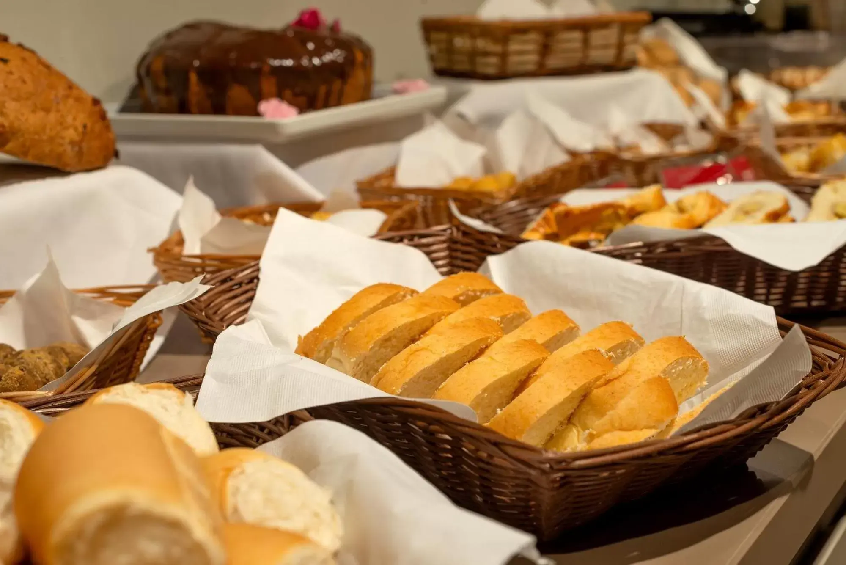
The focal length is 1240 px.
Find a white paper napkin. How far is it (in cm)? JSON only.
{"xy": [549, 286], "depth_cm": 93.6}
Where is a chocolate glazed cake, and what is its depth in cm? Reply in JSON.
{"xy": [253, 69], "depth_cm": 115.5}
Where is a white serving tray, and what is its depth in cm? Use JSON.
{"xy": [270, 127], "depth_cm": 115.0}
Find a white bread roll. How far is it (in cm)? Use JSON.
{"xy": [272, 495], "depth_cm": 62.7}
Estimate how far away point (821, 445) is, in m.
0.802
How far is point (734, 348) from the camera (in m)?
0.823
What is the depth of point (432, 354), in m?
0.772
